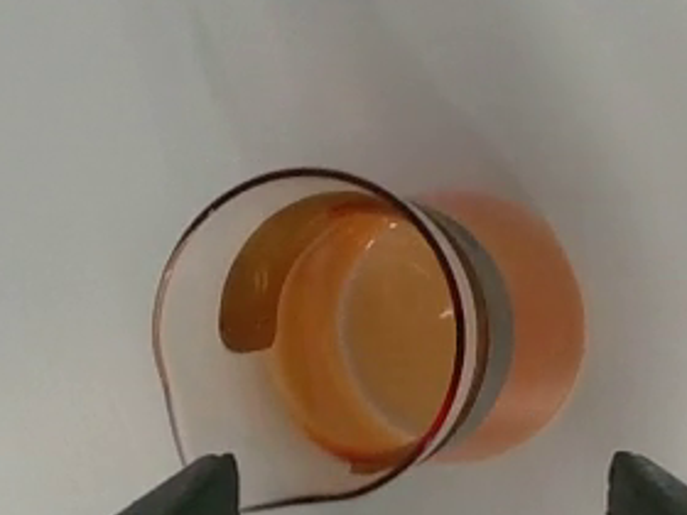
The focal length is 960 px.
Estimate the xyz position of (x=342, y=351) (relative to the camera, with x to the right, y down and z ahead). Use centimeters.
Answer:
(0.0, 3.3, 33.8)

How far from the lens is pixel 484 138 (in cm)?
32.6

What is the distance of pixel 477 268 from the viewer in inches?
8.71

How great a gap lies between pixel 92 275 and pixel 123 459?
72mm

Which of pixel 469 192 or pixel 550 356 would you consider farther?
pixel 469 192

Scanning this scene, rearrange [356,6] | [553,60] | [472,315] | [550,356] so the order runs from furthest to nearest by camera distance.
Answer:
[356,6], [553,60], [550,356], [472,315]

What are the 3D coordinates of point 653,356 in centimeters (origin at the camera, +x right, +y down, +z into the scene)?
(9.9, 3.2, 29.9)

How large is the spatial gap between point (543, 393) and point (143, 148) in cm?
17.8

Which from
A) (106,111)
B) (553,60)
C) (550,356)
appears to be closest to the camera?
(550,356)

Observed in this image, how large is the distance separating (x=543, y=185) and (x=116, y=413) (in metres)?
0.18

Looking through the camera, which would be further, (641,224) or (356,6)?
(356,6)

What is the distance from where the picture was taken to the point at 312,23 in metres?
0.35

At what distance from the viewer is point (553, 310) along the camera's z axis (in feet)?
0.98

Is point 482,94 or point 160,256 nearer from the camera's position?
point 482,94

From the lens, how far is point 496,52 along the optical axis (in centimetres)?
32.7

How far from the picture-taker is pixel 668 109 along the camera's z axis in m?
0.30

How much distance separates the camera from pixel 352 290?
0.34m

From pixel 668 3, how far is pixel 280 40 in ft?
0.44

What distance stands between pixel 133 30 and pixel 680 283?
0.22m

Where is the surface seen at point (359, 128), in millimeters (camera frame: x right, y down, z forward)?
(6, -44, 342)

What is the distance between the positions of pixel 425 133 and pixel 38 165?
15.8 cm

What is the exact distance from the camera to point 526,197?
0.32 meters

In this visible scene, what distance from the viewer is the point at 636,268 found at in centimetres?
30.4
